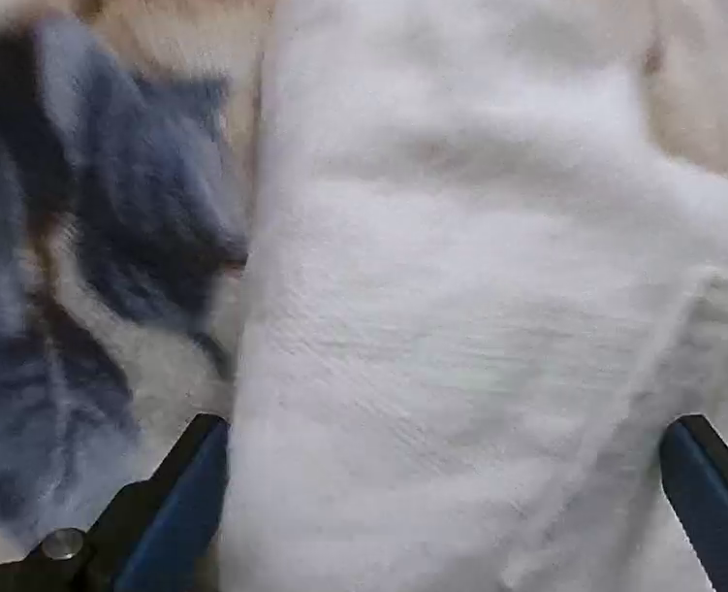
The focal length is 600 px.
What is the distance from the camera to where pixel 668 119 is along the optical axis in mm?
160

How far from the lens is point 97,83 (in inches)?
3.39

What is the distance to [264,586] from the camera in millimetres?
86

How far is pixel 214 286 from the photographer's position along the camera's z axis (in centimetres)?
10.0

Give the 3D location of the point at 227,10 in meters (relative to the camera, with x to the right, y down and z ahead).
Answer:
(-0.025, -0.049, 0.095)

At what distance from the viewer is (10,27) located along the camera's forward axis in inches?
3.04

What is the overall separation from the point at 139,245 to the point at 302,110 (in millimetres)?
35

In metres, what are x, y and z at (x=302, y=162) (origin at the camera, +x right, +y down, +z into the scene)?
(-0.010, -0.021, 0.095)

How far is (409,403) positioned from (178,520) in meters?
0.040

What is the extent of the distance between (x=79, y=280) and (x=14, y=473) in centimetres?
3.3

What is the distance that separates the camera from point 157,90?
0.299 ft

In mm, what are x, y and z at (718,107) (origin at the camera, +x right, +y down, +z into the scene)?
(121, -64, 173)

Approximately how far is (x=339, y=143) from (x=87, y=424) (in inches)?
2.44

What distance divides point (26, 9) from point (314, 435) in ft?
0.269

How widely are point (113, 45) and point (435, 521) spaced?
0.093 m

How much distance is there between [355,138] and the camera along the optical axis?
9.7 cm

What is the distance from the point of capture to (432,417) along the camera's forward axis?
0.307 feet

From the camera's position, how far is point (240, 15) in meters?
0.097
